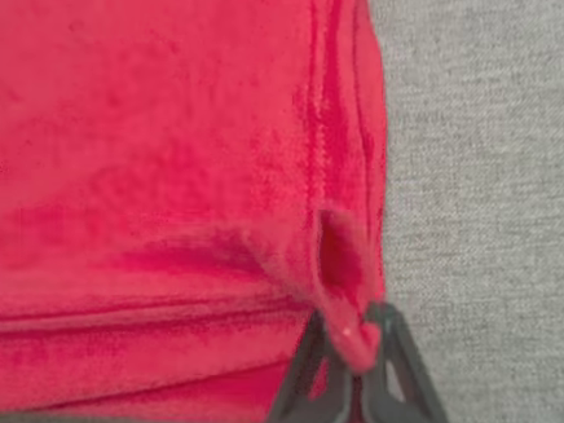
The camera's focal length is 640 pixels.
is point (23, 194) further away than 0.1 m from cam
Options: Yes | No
Yes
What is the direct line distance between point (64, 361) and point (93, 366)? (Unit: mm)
9 mm
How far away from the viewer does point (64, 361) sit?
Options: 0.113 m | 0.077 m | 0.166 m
0.166 m
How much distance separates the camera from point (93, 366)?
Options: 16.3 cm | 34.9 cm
16.3 cm
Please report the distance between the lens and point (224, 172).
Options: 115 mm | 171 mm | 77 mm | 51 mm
171 mm
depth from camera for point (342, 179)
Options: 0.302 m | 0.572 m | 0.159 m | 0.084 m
0.159 m
